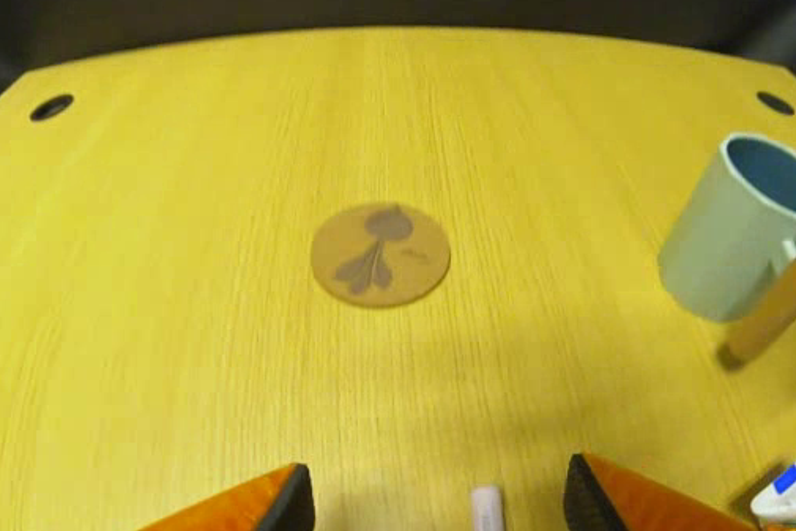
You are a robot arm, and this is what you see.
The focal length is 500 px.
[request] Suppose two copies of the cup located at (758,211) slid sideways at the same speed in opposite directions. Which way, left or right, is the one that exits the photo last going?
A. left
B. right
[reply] A
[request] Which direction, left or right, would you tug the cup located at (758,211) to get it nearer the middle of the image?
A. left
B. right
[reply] A
